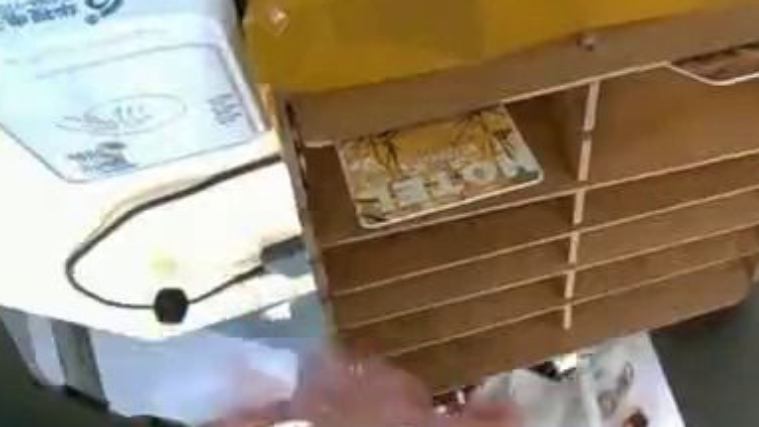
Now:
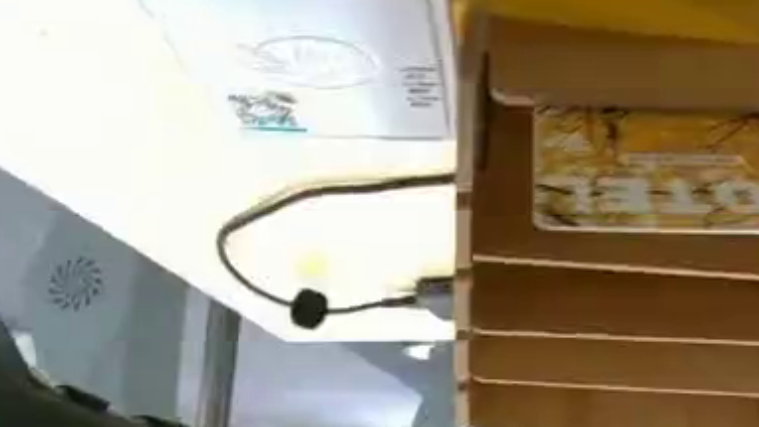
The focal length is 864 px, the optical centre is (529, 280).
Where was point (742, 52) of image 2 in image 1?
[451, 71]
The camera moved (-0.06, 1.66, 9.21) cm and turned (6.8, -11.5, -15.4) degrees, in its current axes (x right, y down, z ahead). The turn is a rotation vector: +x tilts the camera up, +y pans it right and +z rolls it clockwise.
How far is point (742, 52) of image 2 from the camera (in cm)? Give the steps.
In image 1: (451, 71)
Lens distortion: small
Without the rotation = (451, 71) rotated by (-6.8, 11.5, 15.4) degrees = (667, 185)
Parallax in y = 185 - 52 = 133 px
Pixels from centre = 185 - 280 = -95 px
Depth = (focal length * move down - pixels from centre * move ahead) / parallax = (864 * 1.66 - (-95) * 9.21) / 133 = (1434.24 - (-874.95)) / 133 = 2309.19 / 133 = 17.4 cm
